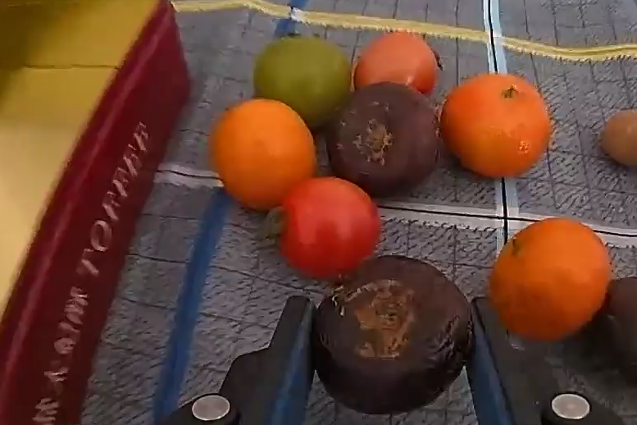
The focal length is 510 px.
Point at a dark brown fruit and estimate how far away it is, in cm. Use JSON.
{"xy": [393, 334], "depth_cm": 10.1}
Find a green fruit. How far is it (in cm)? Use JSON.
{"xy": [297, 70], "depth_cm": 17.8}
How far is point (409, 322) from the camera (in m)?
0.102
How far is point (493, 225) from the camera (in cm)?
17.6
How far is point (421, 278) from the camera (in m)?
0.109
